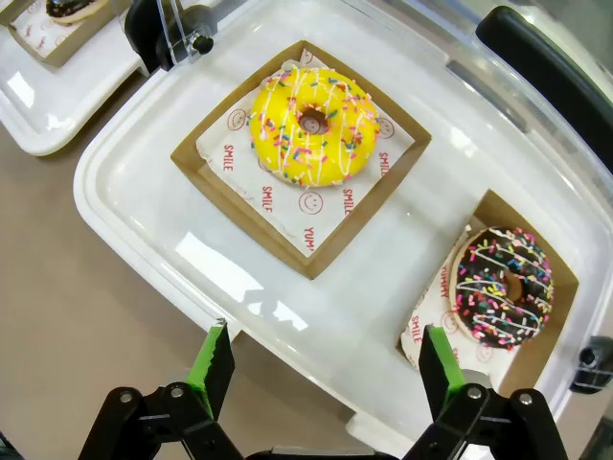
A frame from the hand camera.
**Question:** What's the depth to the yellow sprinkled donut at <313, 127>?
**Answer:** 25.0 centimeters

**Question:** If I'm looking through this camera, how far away is the spot at <370, 228>?
**Answer:** 25.6 centimeters

**Question:** Less than 60 centimeters between the lens and the spot at <71, 58>?
**Answer:** yes

**Question:** How far away does the chocolate sprinkled donut at <503, 286> sit from the point where this was shot?
**Answer:** 22.3 centimeters

**Question:** Find out if the spot at <335, 236> is farther than 30 centimeters from the camera
**Answer:** no

**Question:** What distance separates the spot at <161, 422> from the camera?
**Answer:** 8.6 centimeters

**Question:** From the viewpoint of this shot, is the spot at <48, 312> under 10 centimeters away?
**Answer:** no

